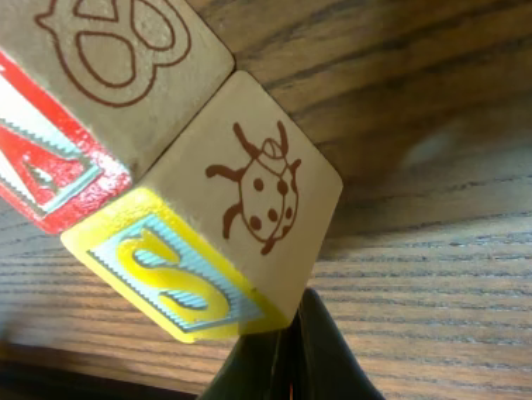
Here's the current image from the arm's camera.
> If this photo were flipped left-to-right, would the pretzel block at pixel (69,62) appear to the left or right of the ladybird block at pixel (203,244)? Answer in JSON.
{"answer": "right"}
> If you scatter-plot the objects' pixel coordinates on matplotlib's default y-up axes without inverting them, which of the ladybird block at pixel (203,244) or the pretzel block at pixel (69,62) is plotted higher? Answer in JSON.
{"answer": "the ladybird block"}
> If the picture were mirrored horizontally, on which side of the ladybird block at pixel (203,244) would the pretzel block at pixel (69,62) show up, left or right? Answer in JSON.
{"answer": "right"}
